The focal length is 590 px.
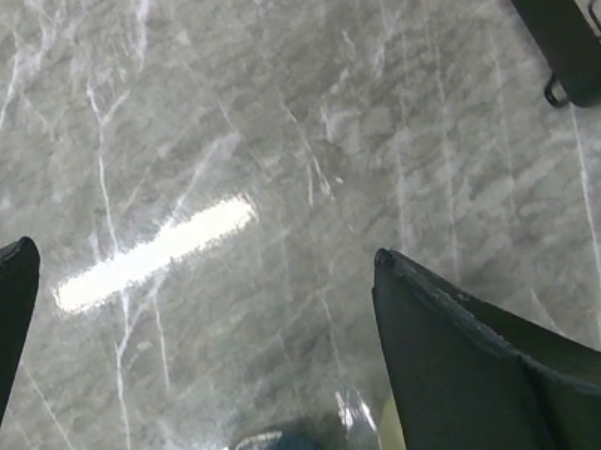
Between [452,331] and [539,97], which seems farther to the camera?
[539,97]

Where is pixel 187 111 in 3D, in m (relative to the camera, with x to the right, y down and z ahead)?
(-0.072, -0.073, 0.363)

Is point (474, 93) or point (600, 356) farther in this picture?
point (474, 93)

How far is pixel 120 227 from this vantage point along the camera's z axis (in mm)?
361

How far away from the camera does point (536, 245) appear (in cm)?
35.7

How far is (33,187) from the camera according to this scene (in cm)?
36.2

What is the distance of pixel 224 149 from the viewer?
0.362 meters

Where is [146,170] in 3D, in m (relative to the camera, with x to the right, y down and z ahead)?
(-0.097, -0.034, 0.362)

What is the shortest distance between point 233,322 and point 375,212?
108mm

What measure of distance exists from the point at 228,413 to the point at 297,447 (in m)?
0.063

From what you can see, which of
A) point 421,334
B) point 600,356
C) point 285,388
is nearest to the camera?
point 600,356

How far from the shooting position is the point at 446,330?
105 millimetres

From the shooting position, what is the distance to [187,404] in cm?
35.5

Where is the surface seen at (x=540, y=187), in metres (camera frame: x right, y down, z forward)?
(0.139, -0.023, 0.358)

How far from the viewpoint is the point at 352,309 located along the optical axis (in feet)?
1.170

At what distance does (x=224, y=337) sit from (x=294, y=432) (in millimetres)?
69

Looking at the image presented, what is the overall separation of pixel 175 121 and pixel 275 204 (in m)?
0.083

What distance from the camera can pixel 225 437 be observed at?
0.354 metres

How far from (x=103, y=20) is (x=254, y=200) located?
0.157 meters

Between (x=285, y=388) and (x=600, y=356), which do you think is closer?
(x=600, y=356)

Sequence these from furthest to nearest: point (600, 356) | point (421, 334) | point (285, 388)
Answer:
point (285, 388), point (421, 334), point (600, 356)

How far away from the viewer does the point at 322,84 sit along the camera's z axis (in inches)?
14.29
